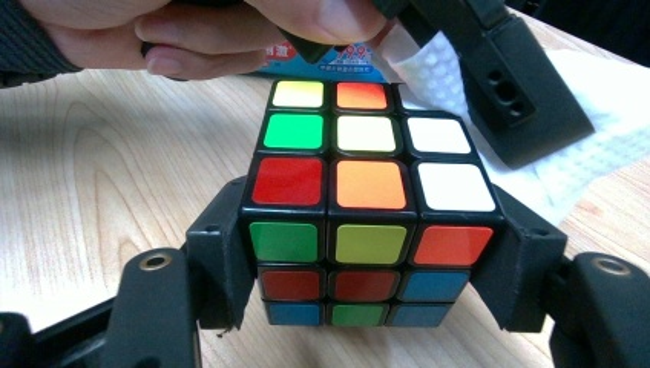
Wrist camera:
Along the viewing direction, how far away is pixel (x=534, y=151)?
Approximately 0.094 meters
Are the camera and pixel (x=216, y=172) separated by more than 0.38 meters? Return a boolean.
False
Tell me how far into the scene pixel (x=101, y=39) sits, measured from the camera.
Approximately 0.117 meters
